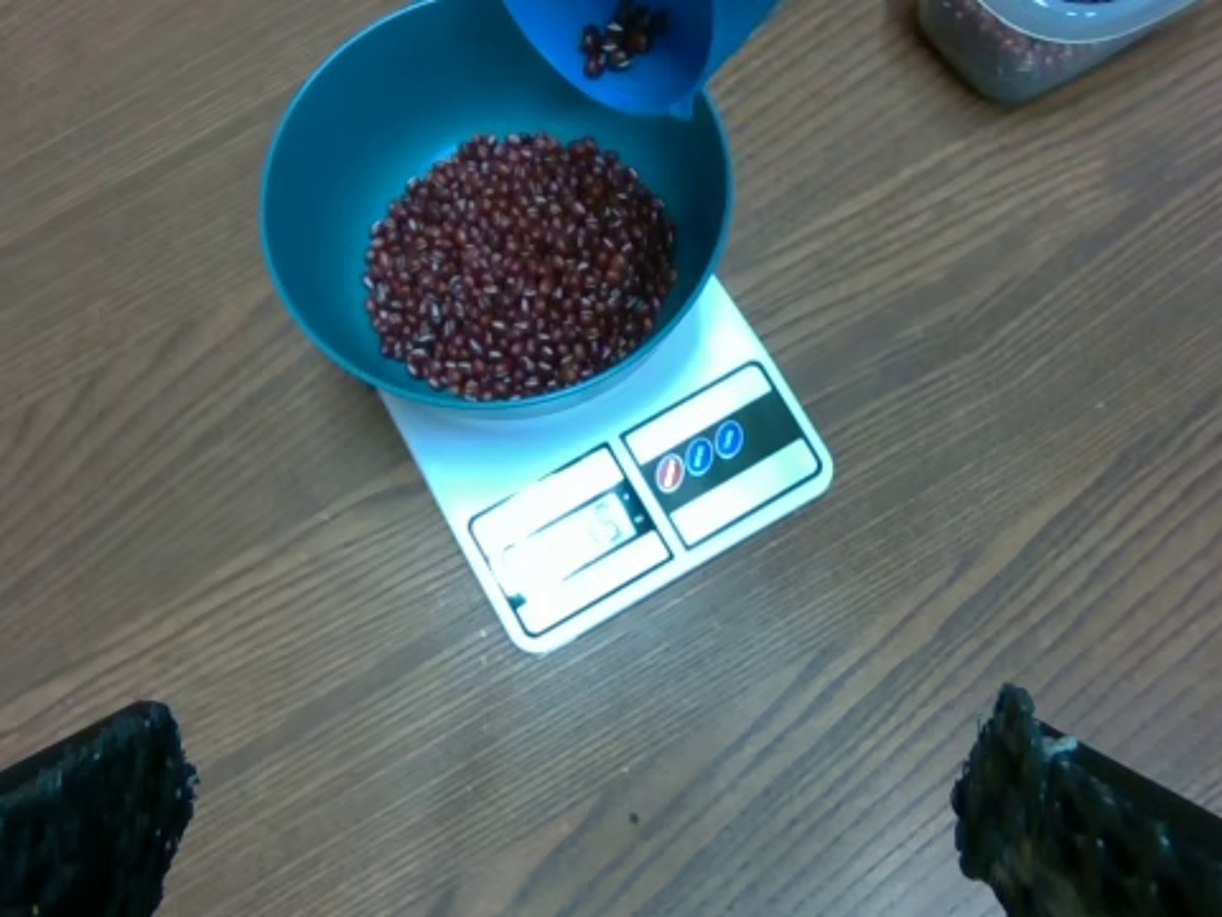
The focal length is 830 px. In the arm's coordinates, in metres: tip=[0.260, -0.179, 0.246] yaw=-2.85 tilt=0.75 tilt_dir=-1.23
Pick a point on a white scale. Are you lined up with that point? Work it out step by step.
White scale: at (596, 495)
Where the gripper would land if lowered vertically: (614, 722)
Gap right in the image ≈ -0.007 m
Gap up in the image ≈ 0.090 m
Image right, in the arm's axes = (cos(yaw), sin(yaw)) = (cos(-2.85), sin(-2.85)) = (-0.958, -0.287)
Image up, in the arm's axes = (-sin(yaw), cos(yaw)) = (0.287, -0.958)
Move = gap right × image right + gap up × image up = -0.007 × (-0.958, -0.287) + 0.090 × (0.287, -0.958) = (0.033, -0.084) m
Target = tip + move = (0.260, -0.179) + (0.033, -0.084) = (0.293, -0.263) m
Distance to move = √(0.033² + (-0.084)²) = 0.090 m
Lined up (within 0.02 m)? 0.090 ≥ 0.02, so no
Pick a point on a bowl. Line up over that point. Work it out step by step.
Bowl: at (439, 77)
Where the gripper would land if lowered vertically: (614, 722)
Gap right in the image ≈ -0.070 m
Gap up in the image ≈ 0.251 m
Image right, in the arm's axes = (cos(yaw), sin(yaw)) = (cos(-2.85), sin(-2.85)) = (-0.958, -0.287)
Image up, in the arm's axes = (-sin(yaw), cos(yaw)) = (0.287, -0.958)
Move = gap right × image right + gap up × image up = -0.070 × (-0.958, -0.287) + 0.251 × (0.287, -0.958) = (0.139, -0.220) m
Target = tip + move = (0.260, -0.179) + (0.139, -0.220) = (0.399, -0.399) m
Distance to move = √(0.139² + (-0.220)²) = 0.260 m
Lined up already (within 0.02 m)? 0.260 ≥ 0.02, so no
